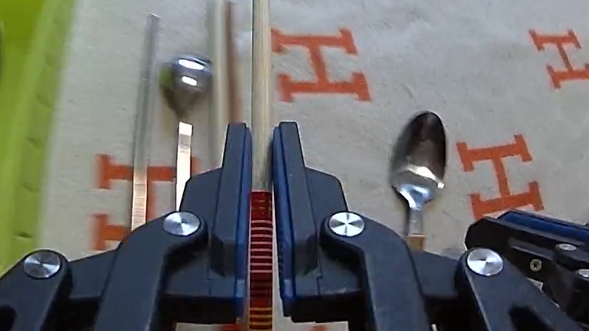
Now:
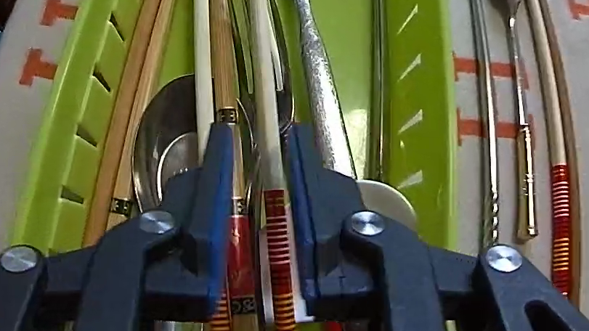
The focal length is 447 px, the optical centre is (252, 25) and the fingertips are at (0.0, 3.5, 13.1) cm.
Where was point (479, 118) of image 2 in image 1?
[127, 225]
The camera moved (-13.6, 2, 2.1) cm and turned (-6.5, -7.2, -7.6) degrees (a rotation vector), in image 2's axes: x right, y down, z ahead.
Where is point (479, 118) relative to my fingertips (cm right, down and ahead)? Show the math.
Match in image 1: (127, 225)
Lens distortion: too large to triangulate
Estimated depth ≈ 16.8 cm
Right of the camera ≈ 9.5 cm
Down from the camera ≈ 3.9 cm
Offset = (right, down, depth) − fingertips = (9.5, 3.9, 16.8) − (0.0, 3.5, 13.1) = (9.5, 0.4, 3.7) cm
Would the fingertips close on that exact spot? no
